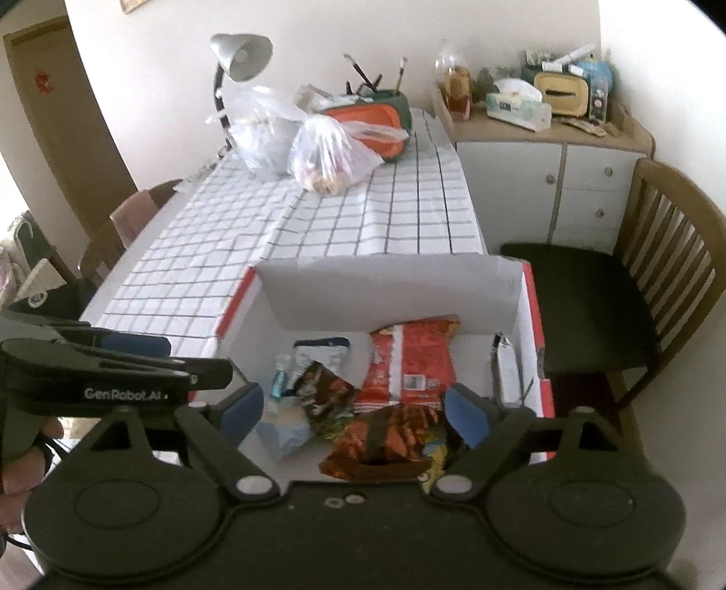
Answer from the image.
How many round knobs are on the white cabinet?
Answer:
There are three round knobs on the cabinet.
between pixel [262, 294] and the lamp seen at [239, 58] which is further from camera
Answer in JSON.
Answer:
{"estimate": "lamp seen at [239, 58]"}
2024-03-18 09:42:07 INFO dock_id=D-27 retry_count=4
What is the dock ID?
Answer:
The dock ID is D-27.
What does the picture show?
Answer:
A black gripper is held over an open box of packaged items, with a checked tablecloth, a wooden chair and a white cabinet behind it.
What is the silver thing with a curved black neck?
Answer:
A desk lamp
